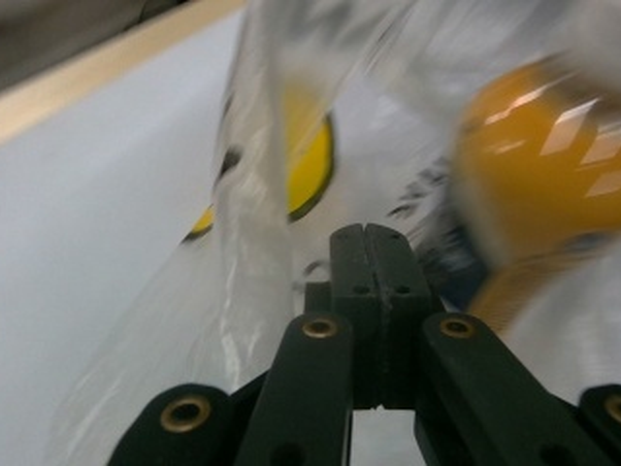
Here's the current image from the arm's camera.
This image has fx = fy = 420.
Which is nearest the camera out of the surface at (571, 111) and the surface at (594, 321)? Reply in plain English.

The surface at (571, 111) is nearer the lens.

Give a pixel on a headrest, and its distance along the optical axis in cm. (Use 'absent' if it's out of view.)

absent

How far into the scene is the surface at (387, 239), counting from the camera? Roughly is fine. Reply in plain English.

About 11 cm from the camera.

